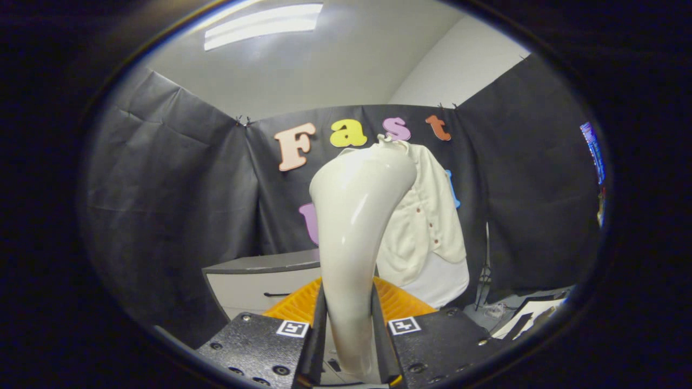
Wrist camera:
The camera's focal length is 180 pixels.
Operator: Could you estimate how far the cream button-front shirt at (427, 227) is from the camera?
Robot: 574 millimeters
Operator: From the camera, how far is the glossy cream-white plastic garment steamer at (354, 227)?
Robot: 106 millimeters
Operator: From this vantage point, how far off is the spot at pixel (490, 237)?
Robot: 938 millimeters
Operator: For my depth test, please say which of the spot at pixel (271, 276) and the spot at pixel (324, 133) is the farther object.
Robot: The spot at pixel (324, 133)
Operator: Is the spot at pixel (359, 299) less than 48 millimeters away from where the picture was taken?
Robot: No
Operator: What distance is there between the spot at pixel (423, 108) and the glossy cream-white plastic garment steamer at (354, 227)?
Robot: 1496 millimeters
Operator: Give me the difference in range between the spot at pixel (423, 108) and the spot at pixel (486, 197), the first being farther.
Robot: 174 millimeters
